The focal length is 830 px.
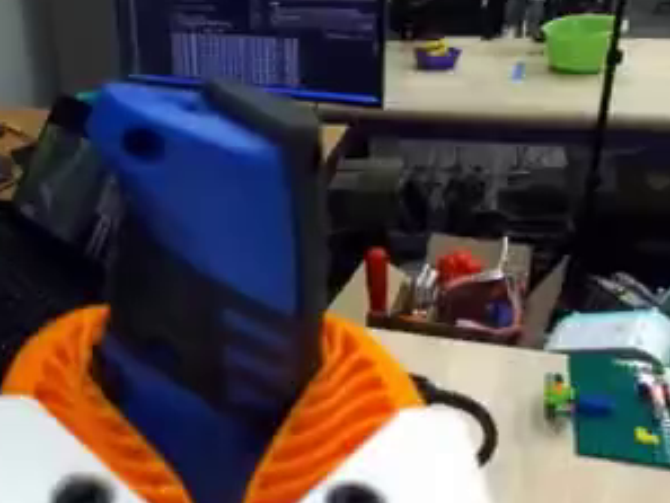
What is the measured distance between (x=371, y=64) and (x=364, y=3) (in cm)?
10.0

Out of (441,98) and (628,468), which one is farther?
(441,98)

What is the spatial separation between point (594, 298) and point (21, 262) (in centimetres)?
74.1

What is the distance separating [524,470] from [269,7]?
40.48 inches

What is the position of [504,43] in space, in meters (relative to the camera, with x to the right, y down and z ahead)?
(0.525, -0.662, 2.779)

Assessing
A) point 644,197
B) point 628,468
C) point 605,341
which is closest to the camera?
point 628,468

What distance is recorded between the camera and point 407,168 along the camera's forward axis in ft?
10.044

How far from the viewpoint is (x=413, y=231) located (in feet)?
9.516

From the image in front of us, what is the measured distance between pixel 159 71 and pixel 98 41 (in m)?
1.750

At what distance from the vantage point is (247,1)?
150.8 centimetres

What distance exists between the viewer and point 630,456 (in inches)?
28.95

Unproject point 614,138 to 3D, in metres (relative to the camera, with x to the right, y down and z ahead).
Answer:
(0.633, -0.260, 2.053)

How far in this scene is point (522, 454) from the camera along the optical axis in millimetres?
733

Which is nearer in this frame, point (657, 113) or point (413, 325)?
point (413, 325)

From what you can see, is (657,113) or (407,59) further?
(407,59)

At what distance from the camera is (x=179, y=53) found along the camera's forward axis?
1627 mm

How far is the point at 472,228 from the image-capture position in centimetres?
278.5

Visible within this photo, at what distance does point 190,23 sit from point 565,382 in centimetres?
106.5

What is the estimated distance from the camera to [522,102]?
2.153 meters

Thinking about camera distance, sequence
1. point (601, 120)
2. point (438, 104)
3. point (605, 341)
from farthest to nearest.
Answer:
point (438, 104) > point (601, 120) > point (605, 341)

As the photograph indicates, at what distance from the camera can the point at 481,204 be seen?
286.7 centimetres

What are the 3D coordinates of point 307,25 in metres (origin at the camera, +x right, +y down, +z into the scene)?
(-0.051, -0.395, 1.464)

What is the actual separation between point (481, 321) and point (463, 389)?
29.0 centimetres
